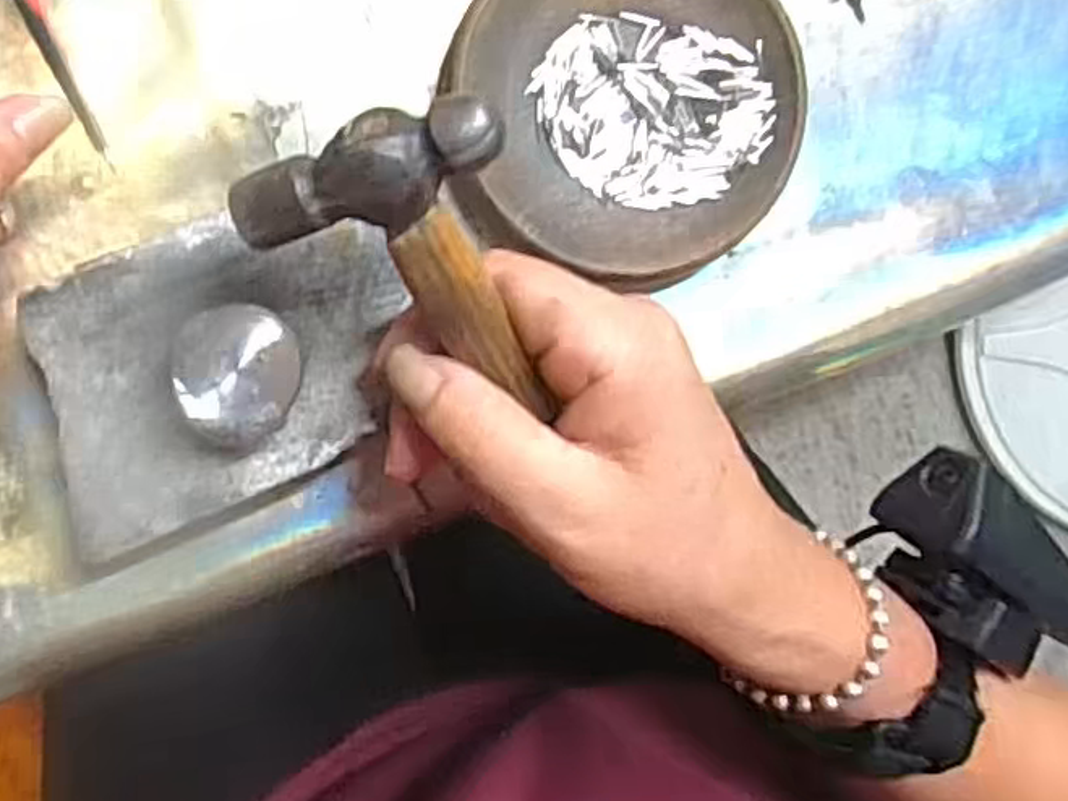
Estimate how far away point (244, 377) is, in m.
0.261
